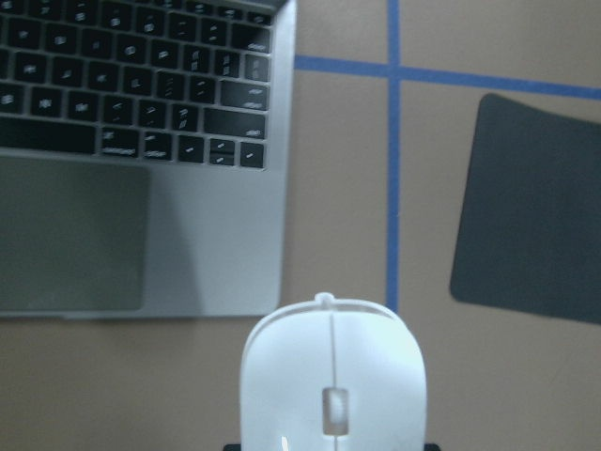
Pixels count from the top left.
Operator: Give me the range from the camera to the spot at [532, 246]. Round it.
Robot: ~35 cm.
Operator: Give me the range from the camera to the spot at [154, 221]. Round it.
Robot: ~27 cm.
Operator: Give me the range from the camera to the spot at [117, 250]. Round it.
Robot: ~26 cm.
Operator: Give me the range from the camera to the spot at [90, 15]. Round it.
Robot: ~26 cm.
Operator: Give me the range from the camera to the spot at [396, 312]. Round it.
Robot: ~32 cm.
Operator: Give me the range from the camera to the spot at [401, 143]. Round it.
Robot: ~32 cm.
